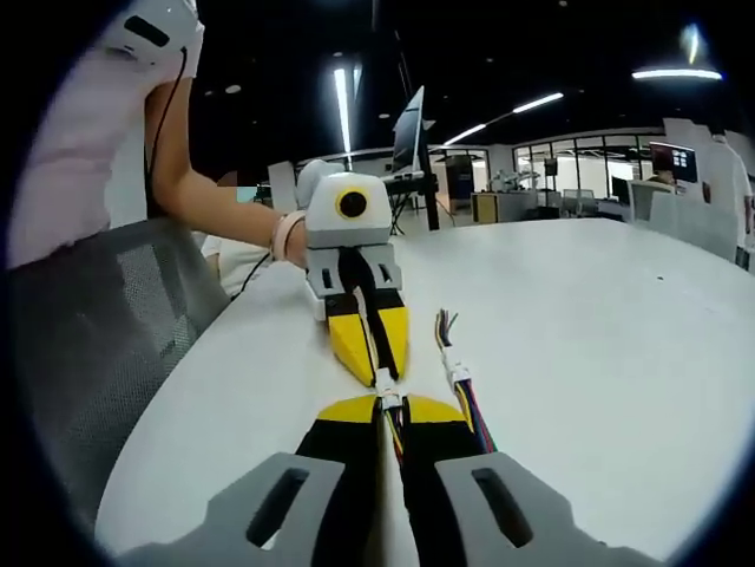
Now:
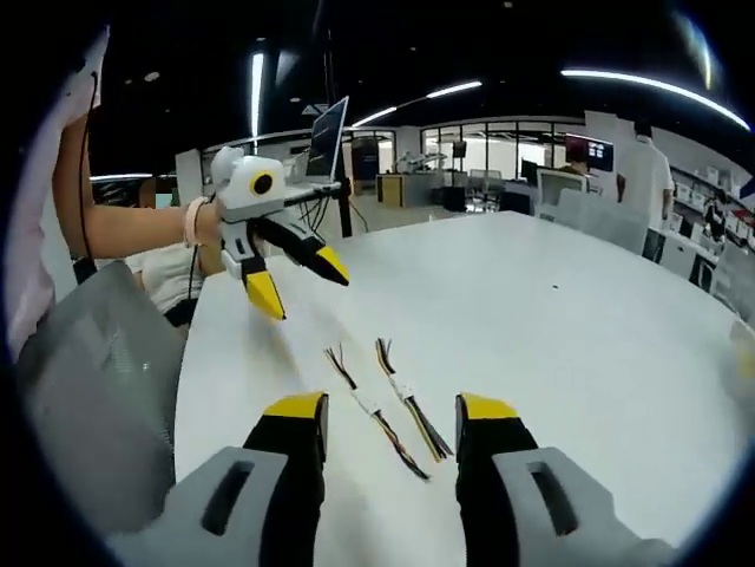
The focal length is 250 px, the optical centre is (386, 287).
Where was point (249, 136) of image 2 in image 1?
[342, 151]
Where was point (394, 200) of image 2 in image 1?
[490, 218]
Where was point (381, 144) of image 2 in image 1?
[475, 163]
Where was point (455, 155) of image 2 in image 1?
[548, 173]
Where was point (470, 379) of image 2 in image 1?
[556, 368]
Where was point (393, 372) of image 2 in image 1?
[448, 345]
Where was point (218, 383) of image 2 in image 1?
[241, 337]
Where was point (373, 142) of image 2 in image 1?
[466, 161]
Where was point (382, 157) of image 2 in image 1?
[477, 177]
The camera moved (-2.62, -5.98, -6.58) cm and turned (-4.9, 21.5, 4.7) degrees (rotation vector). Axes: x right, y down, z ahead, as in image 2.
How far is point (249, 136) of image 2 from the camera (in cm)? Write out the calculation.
Match in image 1: (342, 151)
Lens distortion: too large to triangulate
Estimated depth ≈ 449.8 cm
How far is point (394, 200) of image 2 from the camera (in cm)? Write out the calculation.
Match in image 1: (490, 218)
Lens distortion: too large to triangulate
Estimated depth ≈ 520.6 cm
